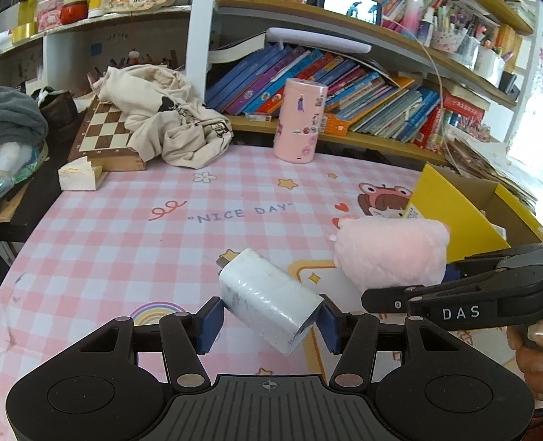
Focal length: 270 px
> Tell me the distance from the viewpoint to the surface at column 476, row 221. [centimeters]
26.0 centimeters.
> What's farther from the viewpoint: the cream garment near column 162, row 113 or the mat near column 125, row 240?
The cream garment.
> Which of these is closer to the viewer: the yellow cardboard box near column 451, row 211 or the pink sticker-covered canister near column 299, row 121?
The yellow cardboard box.
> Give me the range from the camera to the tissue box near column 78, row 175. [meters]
0.354 meters.
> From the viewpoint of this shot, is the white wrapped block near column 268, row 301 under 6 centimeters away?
No.
